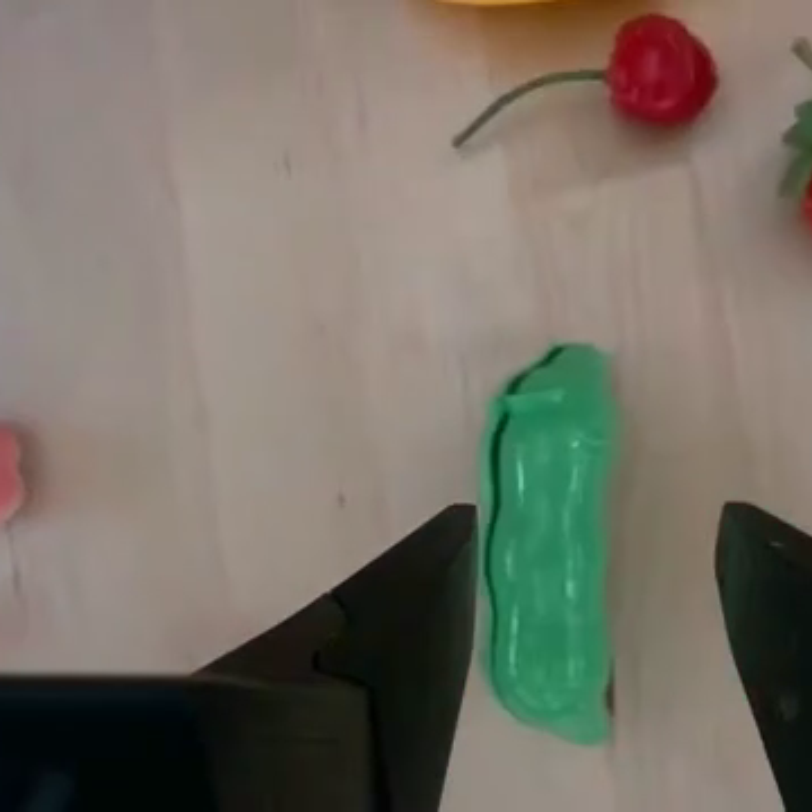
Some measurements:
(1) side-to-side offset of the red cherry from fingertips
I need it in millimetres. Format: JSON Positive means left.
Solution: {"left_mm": -23}
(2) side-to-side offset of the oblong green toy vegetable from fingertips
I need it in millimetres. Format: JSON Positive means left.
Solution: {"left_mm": 3}
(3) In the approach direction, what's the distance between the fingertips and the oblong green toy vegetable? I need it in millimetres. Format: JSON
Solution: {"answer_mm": 41}
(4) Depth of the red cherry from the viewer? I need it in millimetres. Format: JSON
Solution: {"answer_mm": 168}
